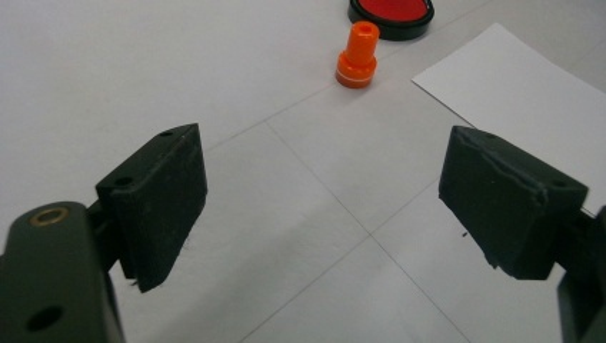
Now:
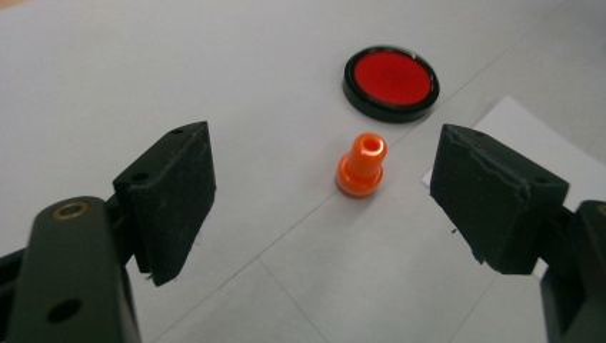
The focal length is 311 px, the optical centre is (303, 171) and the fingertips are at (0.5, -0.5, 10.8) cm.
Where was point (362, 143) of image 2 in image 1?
[358, 28]
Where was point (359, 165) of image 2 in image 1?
[355, 48]
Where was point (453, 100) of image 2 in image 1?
[448, 28]
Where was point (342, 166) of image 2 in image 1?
[341, 57]
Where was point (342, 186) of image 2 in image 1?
[340, 74]
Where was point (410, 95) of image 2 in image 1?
[407, 13]
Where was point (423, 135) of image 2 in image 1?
[417, 51]
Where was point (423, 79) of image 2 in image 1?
[420, 1]
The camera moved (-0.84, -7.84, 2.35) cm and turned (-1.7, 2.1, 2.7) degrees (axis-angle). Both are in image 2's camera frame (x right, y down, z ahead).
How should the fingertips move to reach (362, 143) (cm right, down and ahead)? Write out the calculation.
Match in image 1: (358, 28)
Lens distortion: small
Without the rotation = (358, 28) rotated by (1.7, -2.1, -2.7) degrees = (340, 15)
Parallax in y = 15 - 143 = -128 px
Pixels from centre = 15 - 171 = -156 px
Depth = (focal length · move down - pixels from centre · move ahead) / parallax = (311 · (-7.84) - (-156) · 2.35) / (-128) = (-2438.24 - (-366.6)) / (-128) = -2071.64 / (-128) = 16.2 cm
Right of the camera = (x - centre x) · depth / focal length = (362 - 303) · 16.2 / 311 = 3.1 cm
Down from the camera = (y - centre y) · depth / focal length = (143 - 171) · 16.2 / 311 = -1.5 cm
Offset = (right, down, depth) - fingertips = (3.1, -1.5, 16.2) - (0.5, -0.5, 10.8) = (2.6, -1.0, 5.4) cm
Would closing now pinch that exact spot? no
